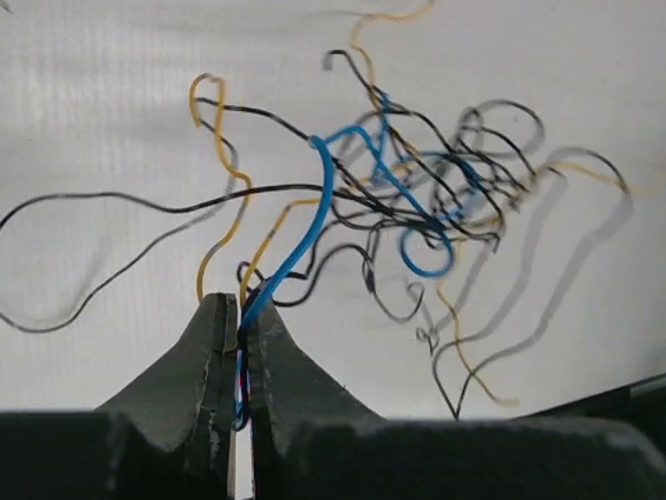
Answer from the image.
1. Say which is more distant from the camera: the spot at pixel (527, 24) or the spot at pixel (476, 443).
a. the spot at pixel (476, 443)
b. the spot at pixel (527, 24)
b. the spot at pixel (527, 24)
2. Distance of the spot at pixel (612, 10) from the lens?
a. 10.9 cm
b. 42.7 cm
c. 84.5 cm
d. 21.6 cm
b. 42.7 cm
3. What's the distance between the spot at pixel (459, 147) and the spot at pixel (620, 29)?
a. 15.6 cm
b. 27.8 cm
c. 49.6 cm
a. 15.6 cm
